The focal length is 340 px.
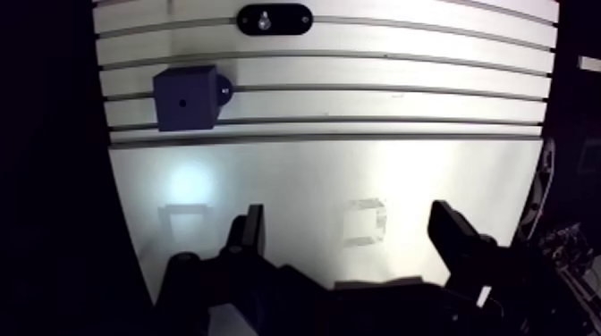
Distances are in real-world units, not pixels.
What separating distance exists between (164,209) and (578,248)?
9.006 ft

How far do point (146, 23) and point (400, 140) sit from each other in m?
0.43

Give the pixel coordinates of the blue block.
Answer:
[183,97]

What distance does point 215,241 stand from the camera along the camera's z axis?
1.941ft

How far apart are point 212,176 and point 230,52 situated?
0.638 ft

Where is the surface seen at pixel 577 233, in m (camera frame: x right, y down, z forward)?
(2.218, 0.477, 1.899)

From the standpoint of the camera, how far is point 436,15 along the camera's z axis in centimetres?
45.0

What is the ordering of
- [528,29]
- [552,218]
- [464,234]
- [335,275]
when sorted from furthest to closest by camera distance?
1. [552,218]
2. [335,275]
3. [528,29]
4. [464,234]

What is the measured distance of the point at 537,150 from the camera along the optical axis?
551mm

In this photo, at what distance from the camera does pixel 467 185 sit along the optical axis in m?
0.57

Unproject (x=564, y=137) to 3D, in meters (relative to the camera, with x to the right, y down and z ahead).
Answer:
(1.759, -0.218, 1.645)

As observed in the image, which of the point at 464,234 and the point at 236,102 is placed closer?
the point at 464,234

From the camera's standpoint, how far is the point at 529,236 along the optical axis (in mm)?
631

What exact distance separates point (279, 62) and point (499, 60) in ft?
1.23

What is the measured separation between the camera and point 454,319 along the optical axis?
0.08m

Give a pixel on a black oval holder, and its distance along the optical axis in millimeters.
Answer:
(275, 18), 437 millimeters

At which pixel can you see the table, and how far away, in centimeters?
(295, 179), 54.5 centimeters

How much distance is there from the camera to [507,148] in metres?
0.55

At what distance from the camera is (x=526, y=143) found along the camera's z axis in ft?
1.78

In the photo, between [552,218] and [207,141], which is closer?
[207,141]
